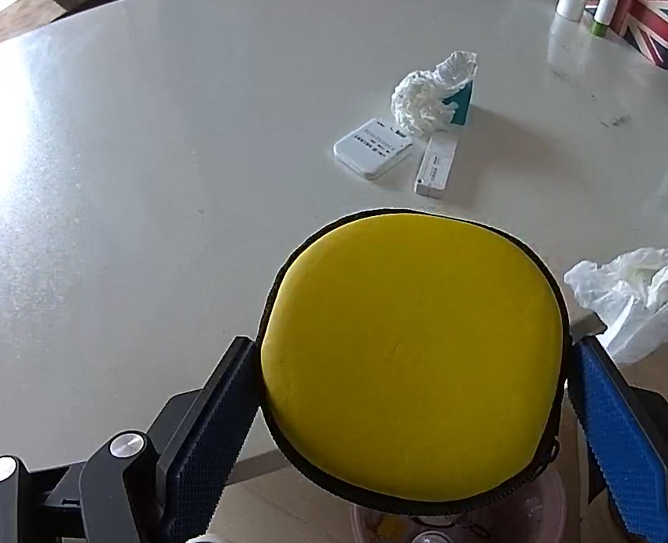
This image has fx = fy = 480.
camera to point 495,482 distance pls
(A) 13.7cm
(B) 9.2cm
(B) 9.2cm
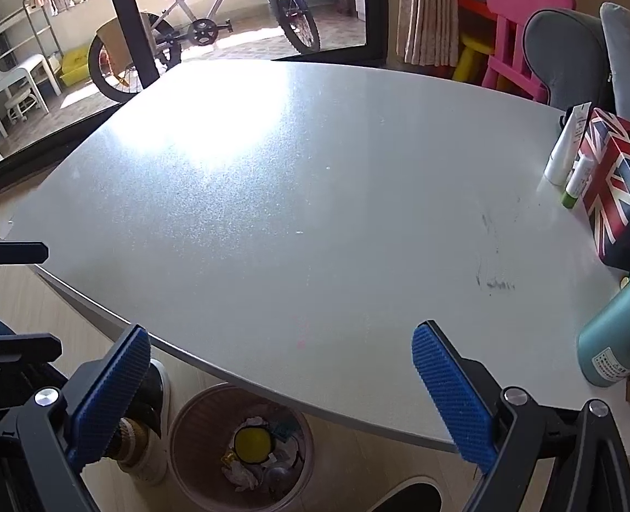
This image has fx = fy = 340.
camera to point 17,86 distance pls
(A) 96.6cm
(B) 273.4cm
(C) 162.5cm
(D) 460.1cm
(C) 162.5cm
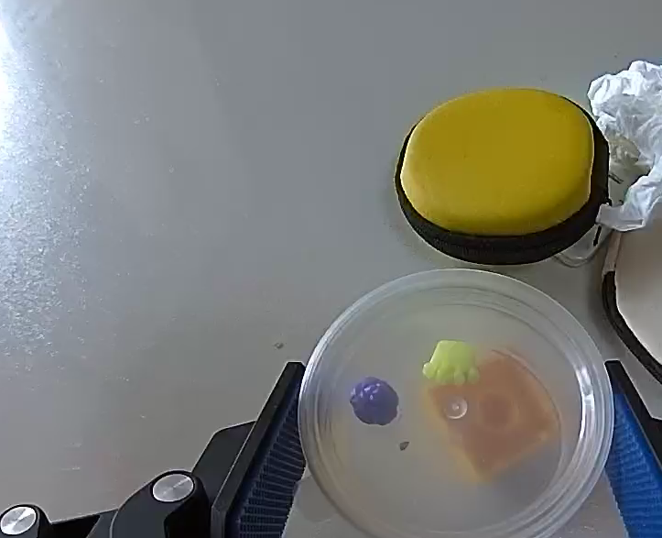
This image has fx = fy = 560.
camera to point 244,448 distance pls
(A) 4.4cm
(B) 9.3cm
(B) 9.3cm
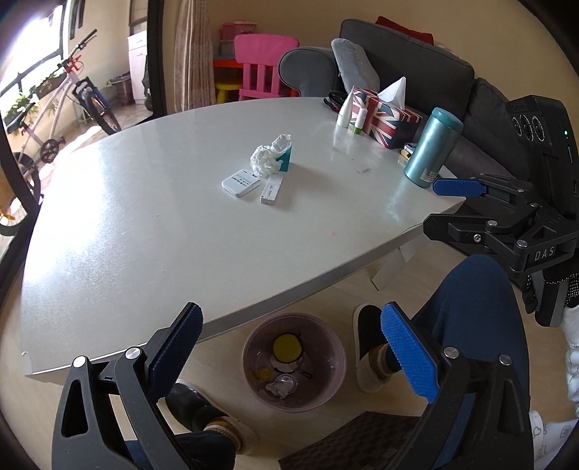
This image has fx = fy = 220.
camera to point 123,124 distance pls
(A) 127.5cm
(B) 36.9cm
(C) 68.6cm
(A) 127.5cm
